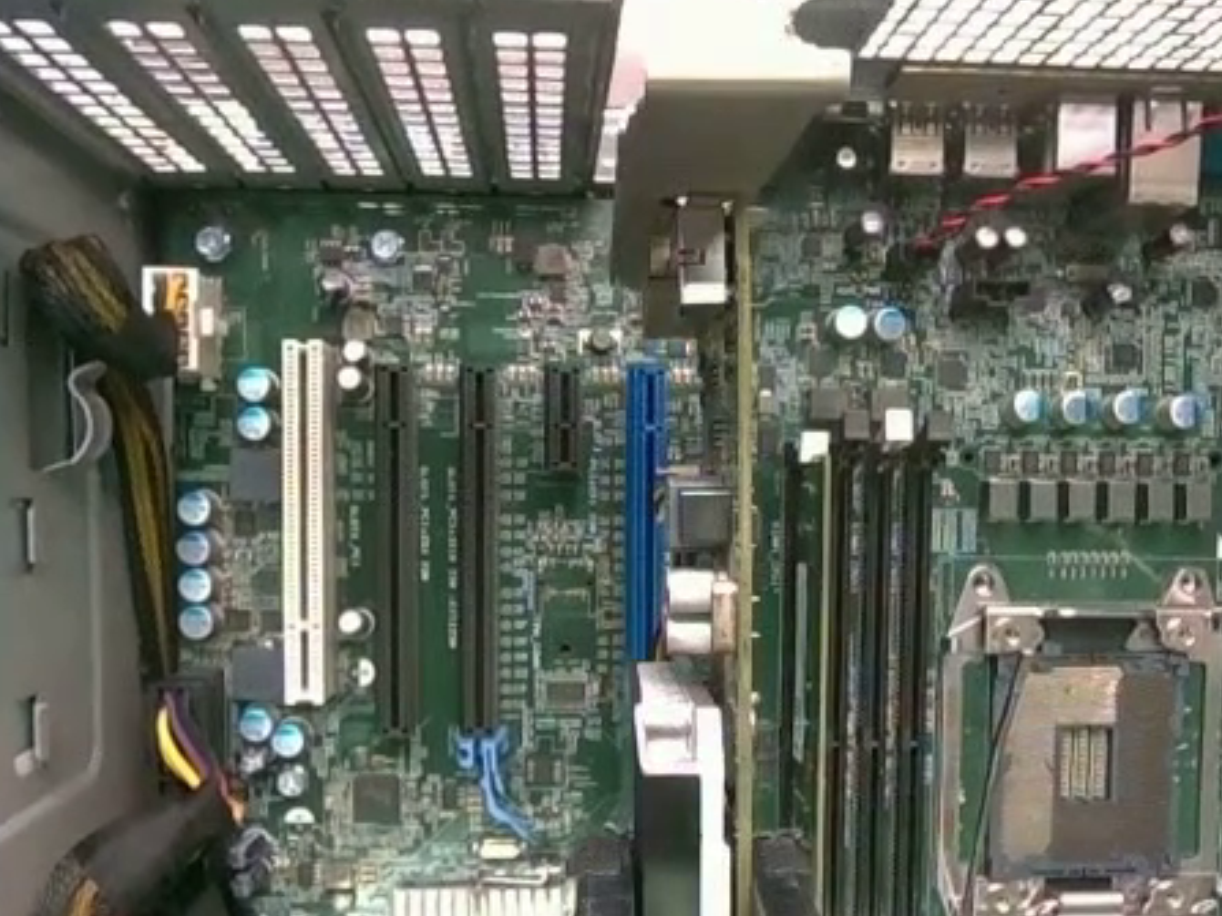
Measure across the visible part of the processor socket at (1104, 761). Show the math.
True size ~ 7.9 cm
Edge pixels: (937, 757), (1221, 765)
Apparent size = sqrt((1221 - 937)**2 + (765 - 757)**2) = 284 px
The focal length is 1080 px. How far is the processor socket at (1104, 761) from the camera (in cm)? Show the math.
Depth = focal length * true size / apparent size = 1080 * 7.9 / 284 = 30.0 cm
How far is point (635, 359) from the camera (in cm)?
27.2
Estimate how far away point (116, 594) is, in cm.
25.1
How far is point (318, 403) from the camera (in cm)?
25.5
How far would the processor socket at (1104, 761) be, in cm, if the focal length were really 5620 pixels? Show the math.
Depth = focal length * true size / apparent size = 5620 * 7.9 / 284 = 156.3 cm
